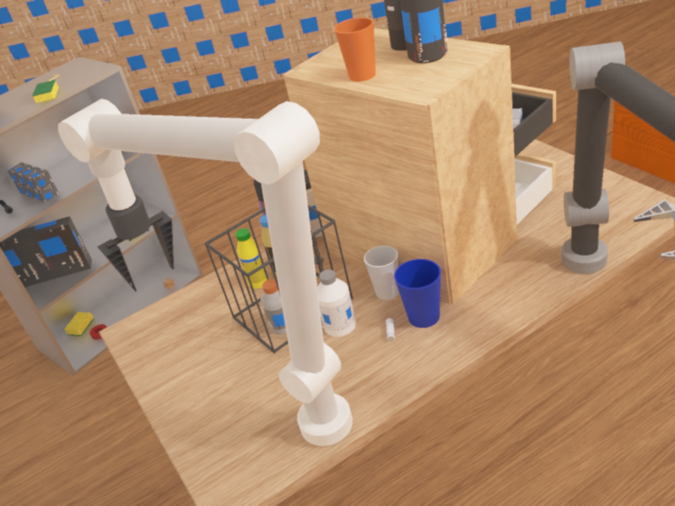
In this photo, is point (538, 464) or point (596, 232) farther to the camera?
point (538, 464)

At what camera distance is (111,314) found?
2883 millimetres

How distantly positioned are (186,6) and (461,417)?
3144mm

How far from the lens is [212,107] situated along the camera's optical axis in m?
4.390

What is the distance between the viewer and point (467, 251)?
1349mm

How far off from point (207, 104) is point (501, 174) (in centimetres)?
339.4

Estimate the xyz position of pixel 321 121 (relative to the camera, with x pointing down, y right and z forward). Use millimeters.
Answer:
(-250, -30, 1319)

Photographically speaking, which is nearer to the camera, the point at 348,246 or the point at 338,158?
the point at 338,158

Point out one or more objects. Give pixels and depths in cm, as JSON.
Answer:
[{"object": "bottle", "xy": [273, 307], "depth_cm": 134.9}]

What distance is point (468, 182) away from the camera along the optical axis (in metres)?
1.273

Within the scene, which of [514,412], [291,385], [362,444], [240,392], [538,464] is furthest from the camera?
[514,412]

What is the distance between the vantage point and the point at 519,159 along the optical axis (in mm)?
1606

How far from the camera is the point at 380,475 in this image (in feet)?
6.744

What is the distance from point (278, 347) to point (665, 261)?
1.773 m

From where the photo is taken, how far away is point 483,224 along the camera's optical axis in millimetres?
1363

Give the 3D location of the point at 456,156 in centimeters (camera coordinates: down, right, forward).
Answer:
(-16.8, 20.8, 121.7)

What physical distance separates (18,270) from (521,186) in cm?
185.6

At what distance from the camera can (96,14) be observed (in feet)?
13.777
